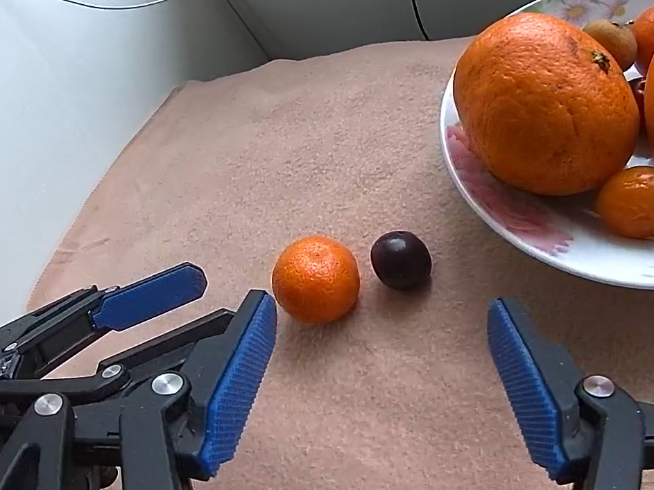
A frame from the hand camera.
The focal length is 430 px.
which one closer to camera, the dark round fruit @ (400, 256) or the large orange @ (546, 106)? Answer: large orange
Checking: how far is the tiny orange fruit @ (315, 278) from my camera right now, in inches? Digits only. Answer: 6.4
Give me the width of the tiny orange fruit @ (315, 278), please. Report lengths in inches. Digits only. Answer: 1.4
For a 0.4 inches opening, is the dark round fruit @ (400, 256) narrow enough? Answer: no
